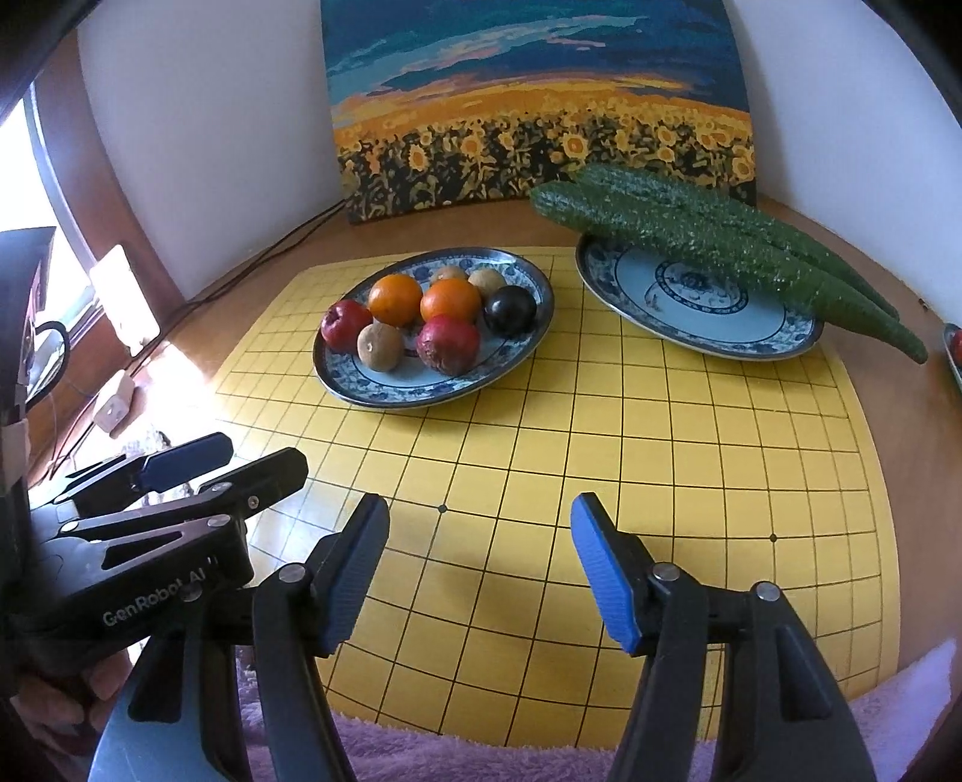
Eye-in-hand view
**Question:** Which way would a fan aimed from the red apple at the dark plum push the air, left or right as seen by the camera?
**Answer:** right

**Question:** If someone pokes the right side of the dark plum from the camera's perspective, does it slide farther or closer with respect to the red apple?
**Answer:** closer

